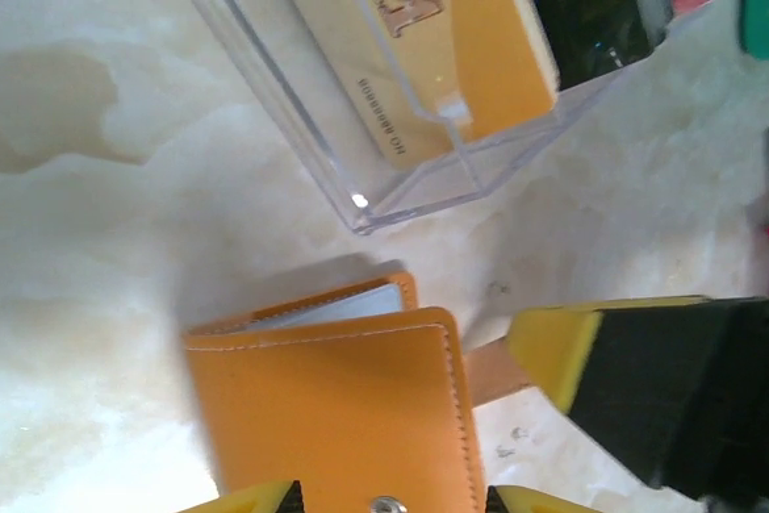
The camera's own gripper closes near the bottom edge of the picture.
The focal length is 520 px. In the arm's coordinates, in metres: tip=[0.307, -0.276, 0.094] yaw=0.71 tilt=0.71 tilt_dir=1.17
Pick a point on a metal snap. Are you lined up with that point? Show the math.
Metal snap: at (388, 511)
Where the gripper would land, going straight down: (284, 432)
Gap right in the picture: about 0.018 m
Gap up in the picture: about -0.019 m
Picture right, in the arm's axes = (cos(yaw), sin(yaw)) = (cos(0.71), sin(0.71)) = (0.758, 0.652)
Picture up, in the arm's axes = (-sin(yaw), cos(yaw)) = (-0.652, 0.758)
Move = gap right * picture right + gap up * picture up = 0.018 * (0.758, 0.652) + (-0.019) * (-0.652, 0.758) = (0.026, -0.003) m
Target = tip + move = (0.307, -0.276) + (0.026, -0.003) = (0.333, -0.279) m
Length of the move = sqrt(0.026^2 + (-0.003)^2) = 0.026 m
Lined up (within 0.02 m)? 0.026 >= 0.02, so no
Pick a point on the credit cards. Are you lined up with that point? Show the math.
Credit cards: at (452, 66)
Where the gripper would land, going straight down: (284, 432)
Gap right in the picture: about 0.048 m
Gap up in the picture: about 0.094 m
Picture right, in the arm's axes = (cos(yaw), sin(yaw)) = (cos(0.71), sin(0.71)) = (0.758, 0.652)
Picture up, in the arm's axes = (-sin(yaw), cos(yaw)) = (-0.652, 0.758)
Move = gap right * picture right + gap up * picture up = 0.048 * (0.758, 0.652) + 0.094 * (-0.652, 0.758) = (-0.025, 0.103) m
Target = tip + move = (0.307, -0.276) + (-0.025, 0.103) = (0.282, -0.173) m
Length of the move = sqrt((-0.025)^2 + 0.103^2) = 0.106 m
Lined up (within 0.02 m)? 0.106 >= 0.02, so no
